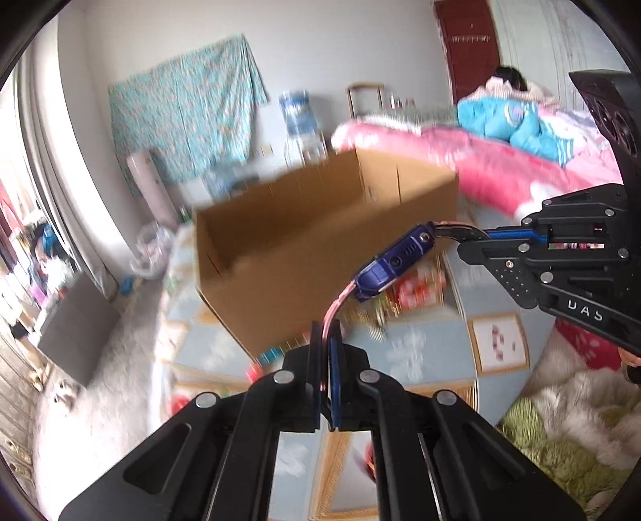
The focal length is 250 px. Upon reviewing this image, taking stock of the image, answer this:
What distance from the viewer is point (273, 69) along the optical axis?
1523 mm

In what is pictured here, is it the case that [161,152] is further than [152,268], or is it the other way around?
[161,152]

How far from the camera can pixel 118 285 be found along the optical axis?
139.5cm

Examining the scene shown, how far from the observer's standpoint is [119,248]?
1327mm

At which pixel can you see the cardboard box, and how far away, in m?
[321,241], 0.208 m

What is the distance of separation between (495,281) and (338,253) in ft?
0.688

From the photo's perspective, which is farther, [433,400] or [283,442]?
[283,442]

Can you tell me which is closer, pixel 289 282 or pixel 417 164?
pixel 289 282

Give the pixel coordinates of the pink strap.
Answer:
(330, 312)

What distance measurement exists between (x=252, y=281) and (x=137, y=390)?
3.500 ft

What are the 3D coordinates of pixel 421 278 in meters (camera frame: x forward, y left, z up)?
(0.288, -0.125, -0.011)

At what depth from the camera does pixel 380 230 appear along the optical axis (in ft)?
0.771

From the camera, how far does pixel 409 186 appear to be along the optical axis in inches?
11.96

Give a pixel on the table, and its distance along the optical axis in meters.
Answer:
(421,353), 0.219 meters

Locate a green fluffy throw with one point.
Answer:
(563, 444)

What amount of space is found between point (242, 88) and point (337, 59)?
895mm

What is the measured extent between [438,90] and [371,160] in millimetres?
2828

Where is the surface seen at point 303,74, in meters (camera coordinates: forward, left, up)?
(1.626, 0.143, 1.682)

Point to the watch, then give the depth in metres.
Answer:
(395, 263), 0.108 metres

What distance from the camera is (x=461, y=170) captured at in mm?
452

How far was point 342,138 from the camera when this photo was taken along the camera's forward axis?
35.17 inches

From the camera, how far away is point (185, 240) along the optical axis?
555mm
